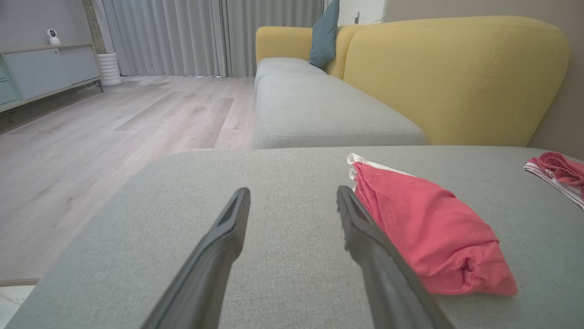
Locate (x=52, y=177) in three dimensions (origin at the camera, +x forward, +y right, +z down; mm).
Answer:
(1007, -1141, 13)

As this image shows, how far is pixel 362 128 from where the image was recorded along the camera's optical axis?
0.693 m

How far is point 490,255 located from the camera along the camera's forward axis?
203 mm

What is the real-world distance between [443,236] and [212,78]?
3.715m

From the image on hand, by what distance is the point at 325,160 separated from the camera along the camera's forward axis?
0.441 meters

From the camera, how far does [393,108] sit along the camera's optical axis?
0.968m

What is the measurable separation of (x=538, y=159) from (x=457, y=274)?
40.6 cm

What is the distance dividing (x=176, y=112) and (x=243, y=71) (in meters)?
1.991

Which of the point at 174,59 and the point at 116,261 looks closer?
the point at 116,261

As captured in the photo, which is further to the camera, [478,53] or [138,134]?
[138,134]

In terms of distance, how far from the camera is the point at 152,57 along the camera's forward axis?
3.254 meters

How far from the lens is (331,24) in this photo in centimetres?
167.1

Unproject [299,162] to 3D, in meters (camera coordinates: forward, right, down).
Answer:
(0.428, 0.014, -0.022)

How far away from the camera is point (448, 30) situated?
2.295 ft

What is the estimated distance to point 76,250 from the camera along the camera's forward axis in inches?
10.22

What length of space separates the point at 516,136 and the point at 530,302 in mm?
703

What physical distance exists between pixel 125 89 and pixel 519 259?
341.2cm

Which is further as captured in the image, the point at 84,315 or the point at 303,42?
the point at 303,42

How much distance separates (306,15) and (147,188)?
3735mm

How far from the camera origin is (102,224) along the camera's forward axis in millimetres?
296

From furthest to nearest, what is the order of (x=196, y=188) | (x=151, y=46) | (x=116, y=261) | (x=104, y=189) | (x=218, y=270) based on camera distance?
(x=151, y=46)
(x=104, y=189)
(x=196, y=188)
(x=116, y=261)
(x=218, y=270)

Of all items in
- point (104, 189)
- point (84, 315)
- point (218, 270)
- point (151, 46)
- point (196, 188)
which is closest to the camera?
point (218, 270)

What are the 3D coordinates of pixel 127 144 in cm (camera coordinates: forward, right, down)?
(132.5, -99.4, -18.3)
